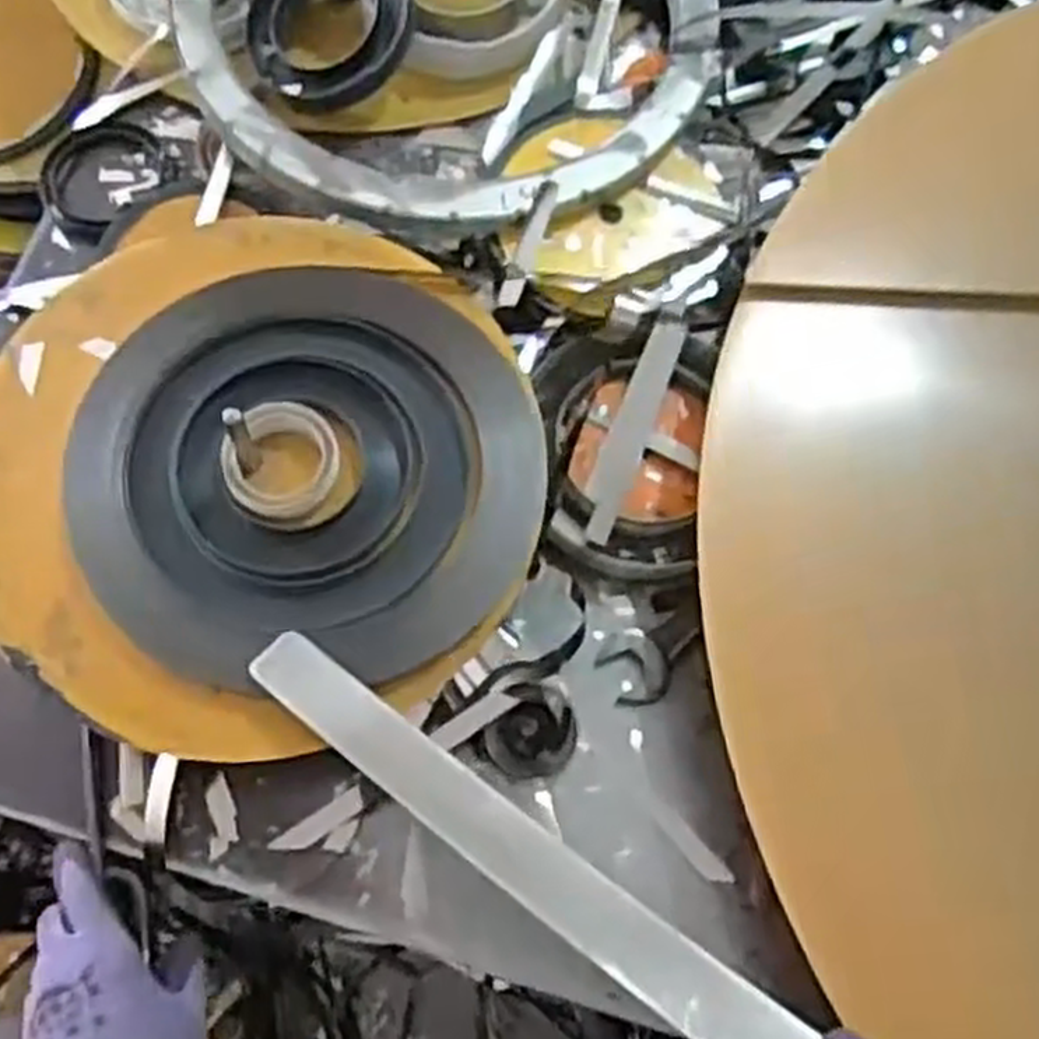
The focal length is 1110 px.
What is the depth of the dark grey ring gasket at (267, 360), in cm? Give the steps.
Edges: (62, 481), (547, 481)
Physical size ~ 24.4 cm
Size in pixels = 547 - 62 = 485 px
Distance from the camera = focal length * physical size / size in pixels = 1110 * 24.4 / 485 = 55.8 cm
